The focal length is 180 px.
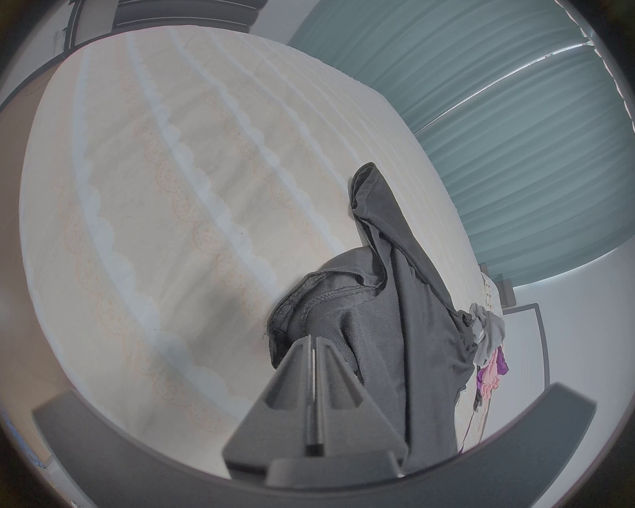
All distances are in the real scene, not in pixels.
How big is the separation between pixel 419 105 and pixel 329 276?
1.621 m

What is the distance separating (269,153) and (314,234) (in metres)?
0.093

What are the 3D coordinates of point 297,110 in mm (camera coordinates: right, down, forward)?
(-28, -204, 206)

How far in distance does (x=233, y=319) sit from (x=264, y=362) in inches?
1.40

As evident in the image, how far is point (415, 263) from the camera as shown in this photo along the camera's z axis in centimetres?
23.5

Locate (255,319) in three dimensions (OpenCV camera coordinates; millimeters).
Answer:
(-41, 44, 109)

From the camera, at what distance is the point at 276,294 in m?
0.123

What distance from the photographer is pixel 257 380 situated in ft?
0.316

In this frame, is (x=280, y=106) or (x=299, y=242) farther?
(x=280, y=106)

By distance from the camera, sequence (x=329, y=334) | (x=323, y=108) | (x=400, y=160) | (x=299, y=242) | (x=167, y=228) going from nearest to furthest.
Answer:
(x=167, y=228) < (x=329, y=334) < (x=299, y=242) < (x=323, y=108) < (x=400, y=160)

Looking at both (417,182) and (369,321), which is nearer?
(369,321)

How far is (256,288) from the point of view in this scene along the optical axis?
116mm

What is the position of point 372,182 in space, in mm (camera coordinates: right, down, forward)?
(65, -85, 194)

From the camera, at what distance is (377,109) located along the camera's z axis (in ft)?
1.747

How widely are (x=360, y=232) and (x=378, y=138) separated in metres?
0.316

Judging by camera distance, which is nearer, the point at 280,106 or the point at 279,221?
the point at 279,221

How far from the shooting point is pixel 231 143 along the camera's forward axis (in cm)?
13.2

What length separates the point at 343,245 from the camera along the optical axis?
17.9 cm

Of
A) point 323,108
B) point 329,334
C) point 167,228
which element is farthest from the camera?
point 323,108

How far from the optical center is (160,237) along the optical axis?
0.085 metres

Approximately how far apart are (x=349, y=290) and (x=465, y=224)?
169.9 centimetres

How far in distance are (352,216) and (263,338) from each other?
15.9 cm

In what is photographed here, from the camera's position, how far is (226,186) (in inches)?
4.76
